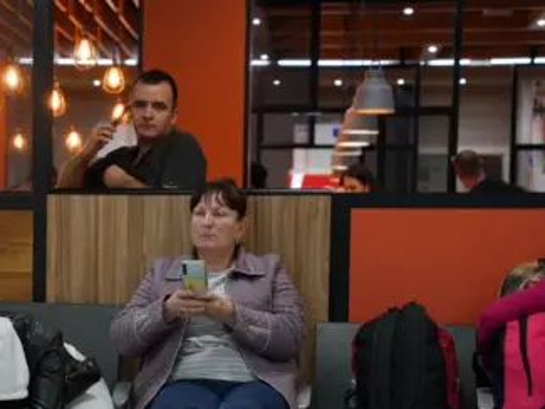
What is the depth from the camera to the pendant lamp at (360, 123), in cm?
1300.4
